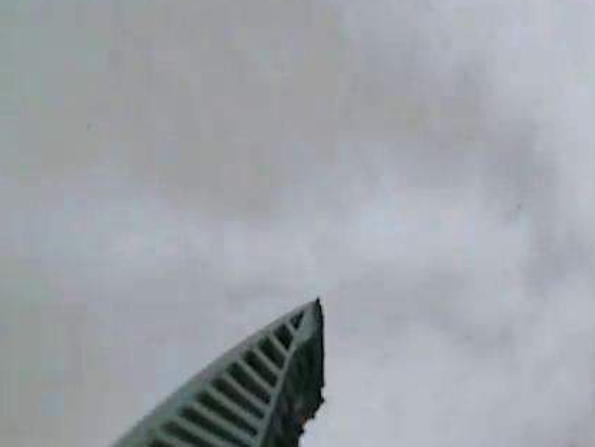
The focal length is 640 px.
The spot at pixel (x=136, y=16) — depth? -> Maybe 5.3 inches.
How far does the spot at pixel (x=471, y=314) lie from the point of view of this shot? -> Maybe 5.6 inches.
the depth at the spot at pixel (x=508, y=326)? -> Its depth is about 5.6 inches.
